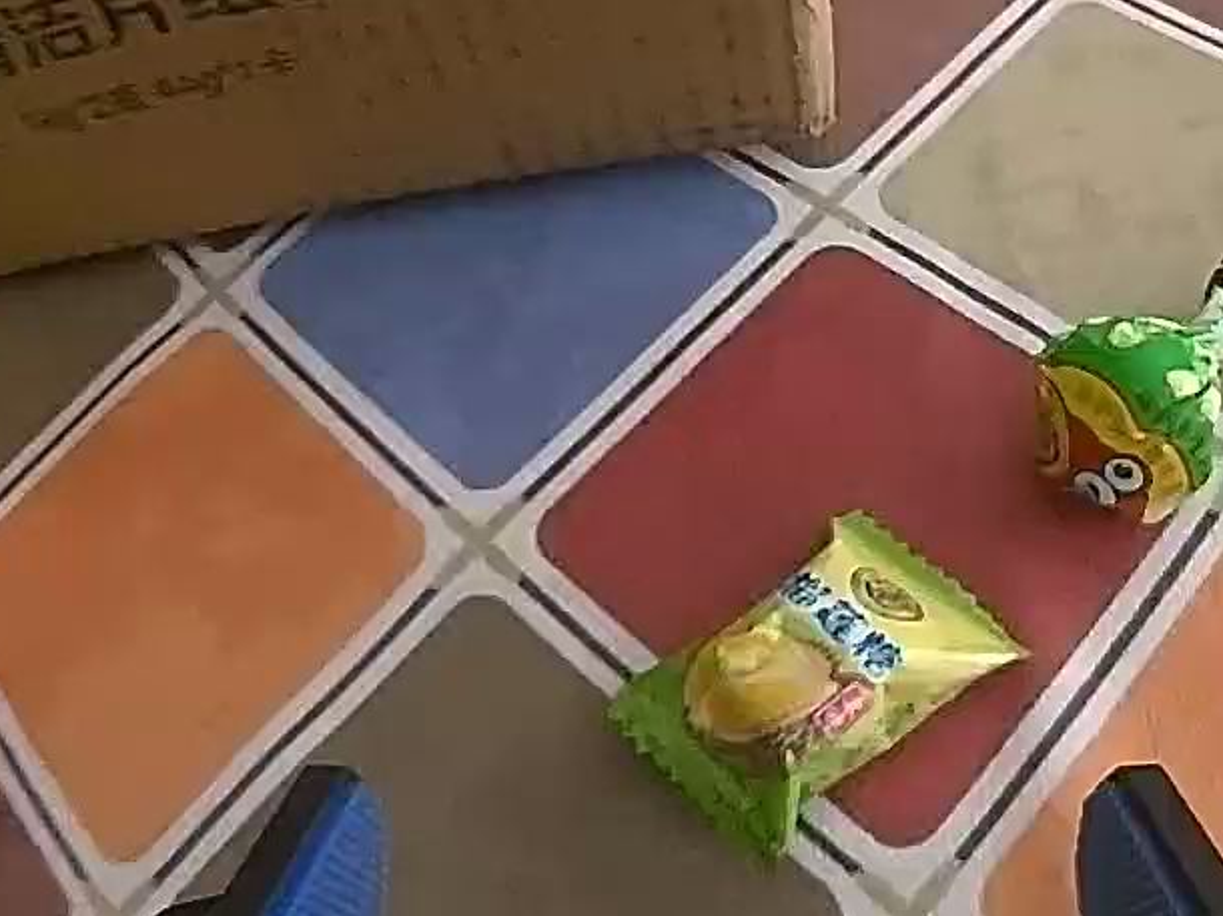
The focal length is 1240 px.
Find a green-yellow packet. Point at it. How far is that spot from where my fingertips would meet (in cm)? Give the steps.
Where the fingertips would meet: pixel (742, 787), depth ≈ 12.9 cm
Green-yellow packet: pixel (774, 708), depth ≈ 13.2 cm
Ahead = object depth - fingertip depth = 13.2 - 12.9 = 0.3 cm
Right of the fingertips ≈ 0.4 cm
Down from the fingertips ≈ -0.8 cm
Straight-line distance = √(ahead² + right² + down²) = √(0.3² + 0.4² + (-0.8)²) = 0.9 cm
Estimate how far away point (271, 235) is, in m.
0.201
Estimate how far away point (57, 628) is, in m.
0.166
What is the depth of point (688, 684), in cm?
13.8
